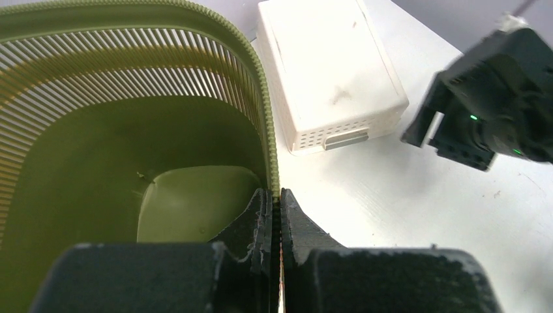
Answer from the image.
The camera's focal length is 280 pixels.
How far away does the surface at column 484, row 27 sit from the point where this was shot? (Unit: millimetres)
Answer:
around 546 mm
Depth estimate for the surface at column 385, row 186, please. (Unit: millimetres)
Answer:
around 495 mm
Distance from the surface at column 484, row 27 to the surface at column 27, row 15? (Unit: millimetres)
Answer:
around 694 mm
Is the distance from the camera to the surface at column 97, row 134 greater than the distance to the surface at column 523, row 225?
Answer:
no
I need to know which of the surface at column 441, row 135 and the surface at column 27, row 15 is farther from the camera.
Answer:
the surface at column 441, row 135
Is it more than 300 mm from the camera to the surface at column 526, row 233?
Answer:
yes
